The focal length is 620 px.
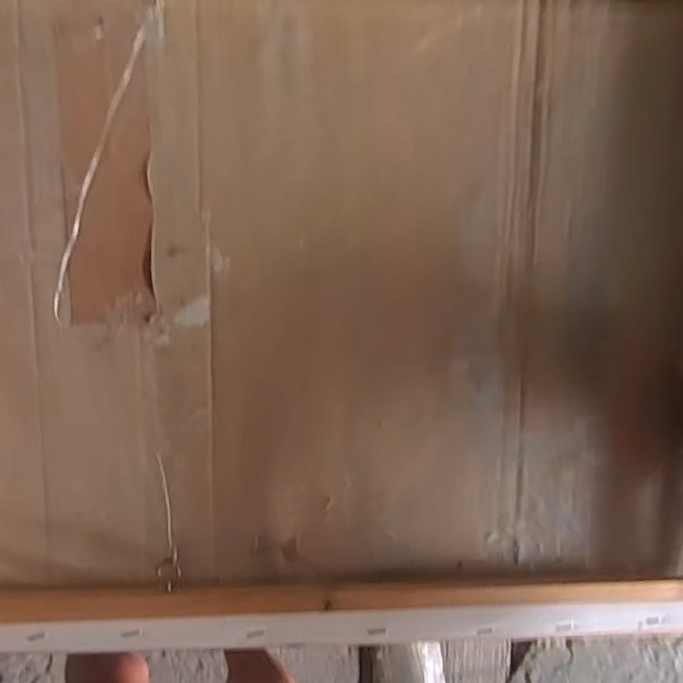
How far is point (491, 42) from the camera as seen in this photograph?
0.411 m

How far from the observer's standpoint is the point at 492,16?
0.412 meters

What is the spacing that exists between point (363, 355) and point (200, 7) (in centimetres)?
21.3

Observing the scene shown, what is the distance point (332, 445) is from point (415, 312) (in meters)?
0.095

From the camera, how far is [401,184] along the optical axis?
0.396 meters

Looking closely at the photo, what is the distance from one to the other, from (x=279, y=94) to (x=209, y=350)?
15.1 centimetres

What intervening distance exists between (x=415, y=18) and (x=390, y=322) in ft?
0.554

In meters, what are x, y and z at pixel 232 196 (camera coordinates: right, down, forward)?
(-0.067, -0.079, 0.379)

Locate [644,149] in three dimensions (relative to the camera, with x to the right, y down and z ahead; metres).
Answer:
(0.173, -0.104, 0.415)

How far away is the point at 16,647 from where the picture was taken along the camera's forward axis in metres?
0.304

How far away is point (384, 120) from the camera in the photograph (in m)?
0.394

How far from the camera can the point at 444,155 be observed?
402 mm

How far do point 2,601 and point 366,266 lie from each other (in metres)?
0.293

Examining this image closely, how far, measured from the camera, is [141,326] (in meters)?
0.357

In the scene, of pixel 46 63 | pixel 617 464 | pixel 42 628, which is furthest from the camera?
pixel 617 464

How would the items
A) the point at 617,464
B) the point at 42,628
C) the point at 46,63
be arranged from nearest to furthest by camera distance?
the point at 42,628
the point at 46,63
the point at 617,464

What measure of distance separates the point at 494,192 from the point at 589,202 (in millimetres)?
57

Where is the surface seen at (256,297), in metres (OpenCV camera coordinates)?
(-0.053, -0.022, 0.376)

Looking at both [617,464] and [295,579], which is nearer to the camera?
[295,579]

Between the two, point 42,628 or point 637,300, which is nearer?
point 42,628

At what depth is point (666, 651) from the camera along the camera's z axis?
125.1cm

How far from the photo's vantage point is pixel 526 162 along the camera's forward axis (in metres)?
0.412

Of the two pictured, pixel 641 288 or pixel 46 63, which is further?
pixel 641 288
